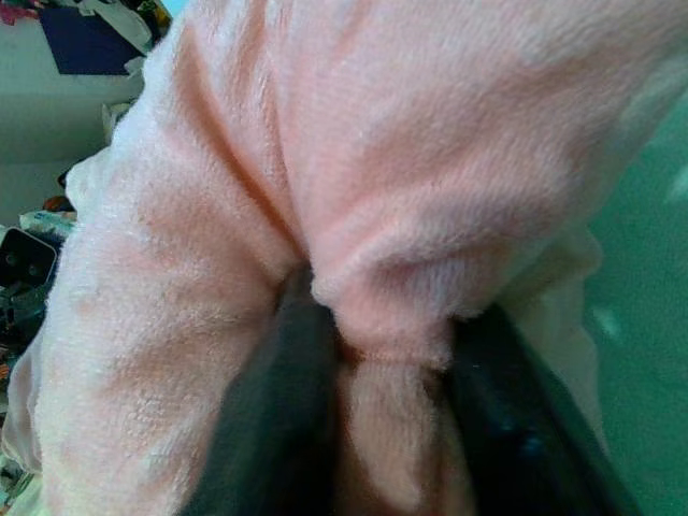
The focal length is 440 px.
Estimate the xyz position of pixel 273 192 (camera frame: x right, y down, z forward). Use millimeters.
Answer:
(-14, -12, 86)

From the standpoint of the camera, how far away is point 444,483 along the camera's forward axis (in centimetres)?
6.5

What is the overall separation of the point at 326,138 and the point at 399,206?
1.7 centimetres

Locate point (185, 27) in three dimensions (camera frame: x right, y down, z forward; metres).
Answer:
(-0.033, -0.047, 0.090)

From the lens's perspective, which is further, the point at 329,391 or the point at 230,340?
the point at 230,340

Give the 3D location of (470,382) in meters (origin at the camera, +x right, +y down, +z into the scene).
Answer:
(0.019, 0.019, 0.065)

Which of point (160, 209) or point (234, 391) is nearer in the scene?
point (234, 391)

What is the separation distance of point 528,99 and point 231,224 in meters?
0.059

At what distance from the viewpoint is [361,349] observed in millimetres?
70

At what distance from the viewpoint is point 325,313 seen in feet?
0.240

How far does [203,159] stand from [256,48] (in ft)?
0.080

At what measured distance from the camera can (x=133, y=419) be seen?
0.253 ft

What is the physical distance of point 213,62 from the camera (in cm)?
8.6

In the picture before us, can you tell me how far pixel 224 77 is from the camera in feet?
0.279

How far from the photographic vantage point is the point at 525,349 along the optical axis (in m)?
0.067

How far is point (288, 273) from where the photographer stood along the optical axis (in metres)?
0.092

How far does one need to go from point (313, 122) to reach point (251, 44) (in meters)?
0.023

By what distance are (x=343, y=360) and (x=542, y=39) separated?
0.052m

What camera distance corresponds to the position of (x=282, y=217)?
88 millimetres

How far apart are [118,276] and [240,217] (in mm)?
27

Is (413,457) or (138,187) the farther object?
(138,187)
